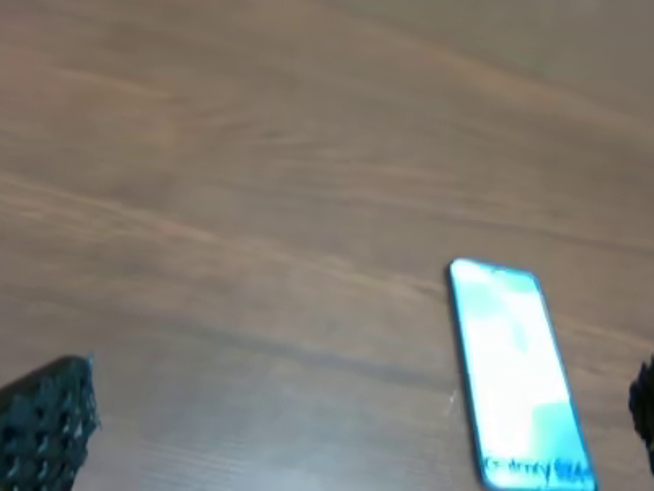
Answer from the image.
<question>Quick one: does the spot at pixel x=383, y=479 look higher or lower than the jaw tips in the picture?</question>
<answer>lower</answer>
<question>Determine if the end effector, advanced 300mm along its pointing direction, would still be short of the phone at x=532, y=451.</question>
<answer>no</answer>
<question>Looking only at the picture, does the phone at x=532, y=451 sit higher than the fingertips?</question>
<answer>no</answer>
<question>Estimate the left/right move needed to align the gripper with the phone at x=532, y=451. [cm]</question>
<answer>10.7cm right</answer>
